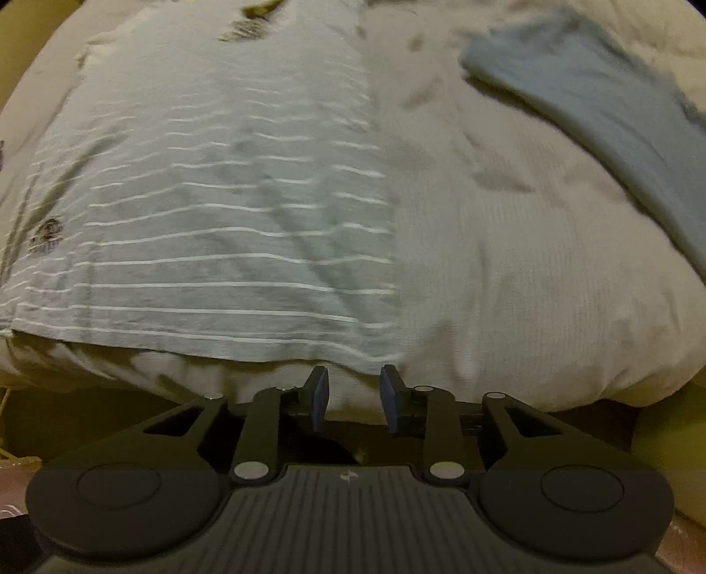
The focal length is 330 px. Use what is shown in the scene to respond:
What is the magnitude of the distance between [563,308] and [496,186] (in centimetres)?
9.3

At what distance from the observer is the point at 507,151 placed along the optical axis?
203 mm

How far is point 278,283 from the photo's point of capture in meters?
0.198

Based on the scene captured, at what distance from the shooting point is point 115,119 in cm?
26.2

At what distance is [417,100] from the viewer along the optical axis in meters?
0.216

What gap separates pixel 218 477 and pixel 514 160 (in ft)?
0.806

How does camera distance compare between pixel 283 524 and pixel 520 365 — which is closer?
pixel 283 524

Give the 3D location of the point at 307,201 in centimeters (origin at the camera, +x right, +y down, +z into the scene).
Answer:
(-3.2, -6.6, 20.8)

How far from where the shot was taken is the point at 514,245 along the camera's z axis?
190 mm

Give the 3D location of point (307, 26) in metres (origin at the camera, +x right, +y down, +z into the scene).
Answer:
(-0.052, -0.295, 0.257)

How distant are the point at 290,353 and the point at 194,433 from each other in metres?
0.124

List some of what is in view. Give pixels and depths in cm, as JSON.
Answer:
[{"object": "bed", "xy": [507, 274], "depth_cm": 18.7}, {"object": "blue garment", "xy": [587, 102], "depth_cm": 19.9}, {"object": "striped shirt", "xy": [212, 198], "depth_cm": 21.8}]

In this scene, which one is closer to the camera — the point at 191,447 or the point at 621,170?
the point at 191,447

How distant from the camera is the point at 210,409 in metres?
0.080

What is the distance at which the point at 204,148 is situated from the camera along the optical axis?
0.747ft

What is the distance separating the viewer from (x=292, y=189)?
0.211 metres

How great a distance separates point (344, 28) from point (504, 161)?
21.7 centimetres

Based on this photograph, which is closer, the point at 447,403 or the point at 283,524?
the point at 283,524
